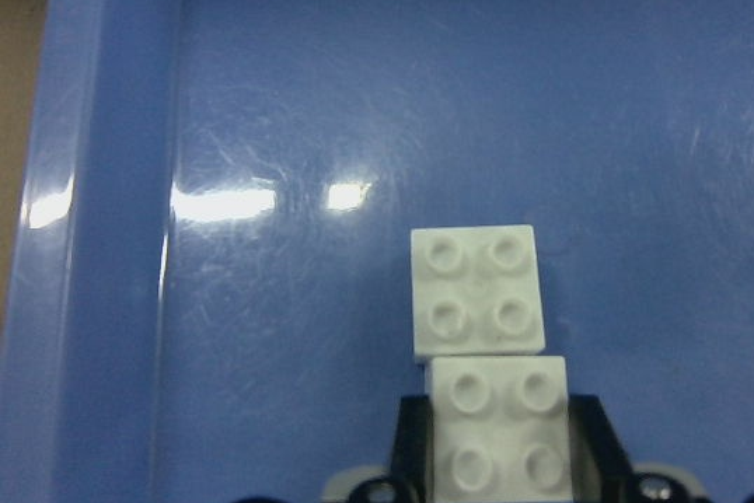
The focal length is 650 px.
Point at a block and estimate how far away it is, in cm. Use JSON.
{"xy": [474, 275], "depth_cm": 16.2}
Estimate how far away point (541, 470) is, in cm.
14.4
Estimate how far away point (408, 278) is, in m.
0.18
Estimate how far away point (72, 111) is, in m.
0.16
